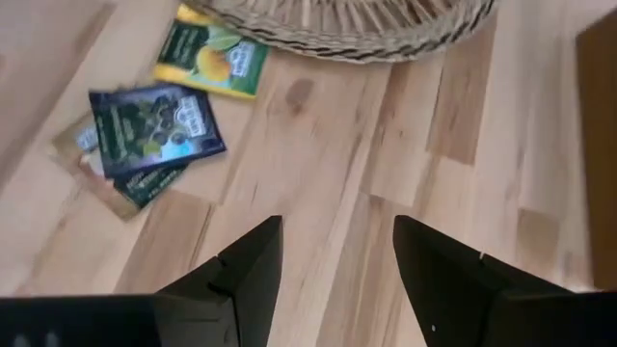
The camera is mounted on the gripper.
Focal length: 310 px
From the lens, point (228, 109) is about 23.4 cm away.
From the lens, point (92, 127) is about 21.5 cm away.
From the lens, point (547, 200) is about 25.7 cm away.
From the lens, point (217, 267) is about 6.8 cm away.
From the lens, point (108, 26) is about 23.5 cm away.
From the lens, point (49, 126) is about 21.1 cm away.
